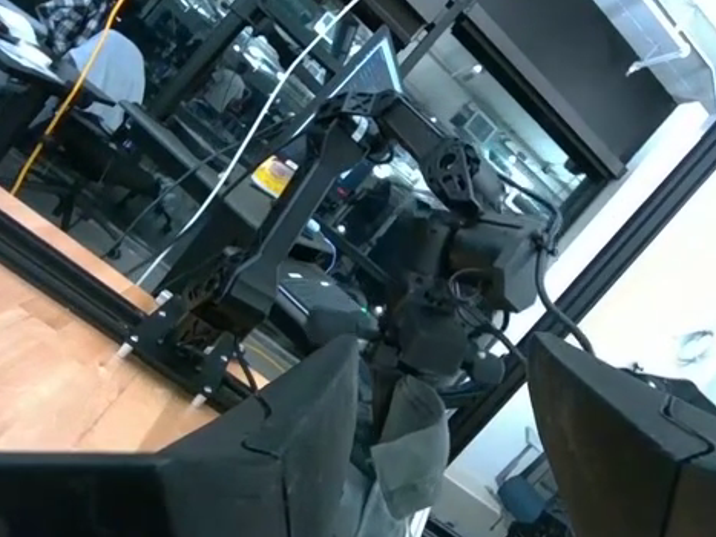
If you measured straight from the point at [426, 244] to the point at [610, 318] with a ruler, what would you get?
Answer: Approx. 11.2 feet
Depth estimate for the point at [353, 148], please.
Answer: Approx. 2.2 feet
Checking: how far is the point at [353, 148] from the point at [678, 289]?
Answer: Approx. 11.3 feet
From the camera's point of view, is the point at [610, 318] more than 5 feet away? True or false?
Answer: True
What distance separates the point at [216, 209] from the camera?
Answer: Approx. 3.8 feet
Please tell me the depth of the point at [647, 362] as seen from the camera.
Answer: Approx. 10.8 feet
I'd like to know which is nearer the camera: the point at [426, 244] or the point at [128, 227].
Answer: The point at [426, 244]
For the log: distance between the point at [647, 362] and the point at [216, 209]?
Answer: Approx. 10.7 feet
